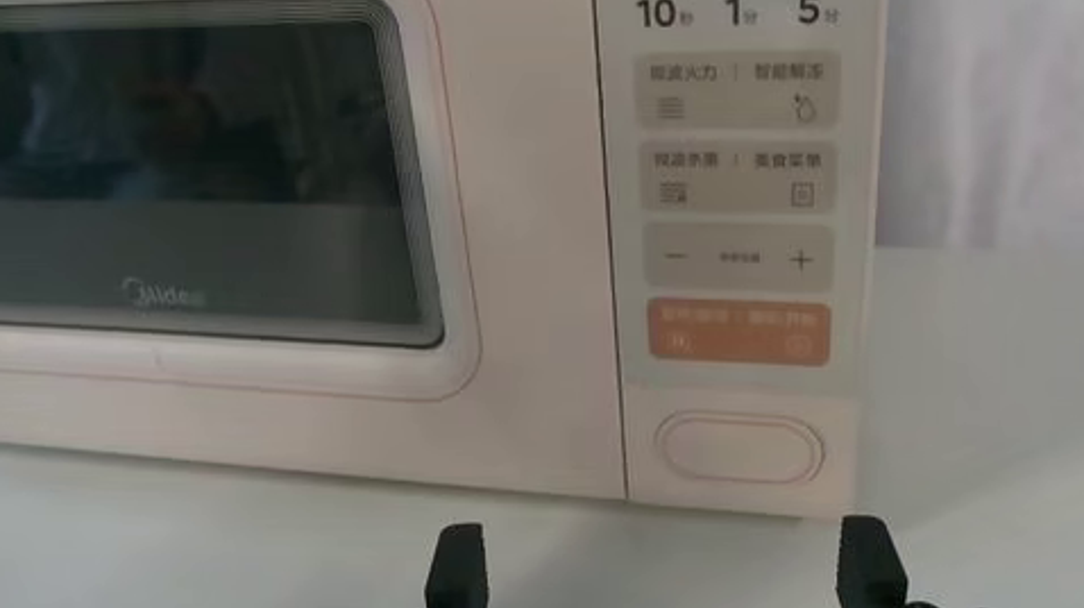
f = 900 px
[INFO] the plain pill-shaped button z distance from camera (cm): 30.8
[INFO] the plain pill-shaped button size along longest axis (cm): 5.7
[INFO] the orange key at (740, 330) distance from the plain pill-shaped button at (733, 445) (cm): 4.6
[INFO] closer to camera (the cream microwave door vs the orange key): orange key
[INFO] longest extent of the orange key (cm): 5.7
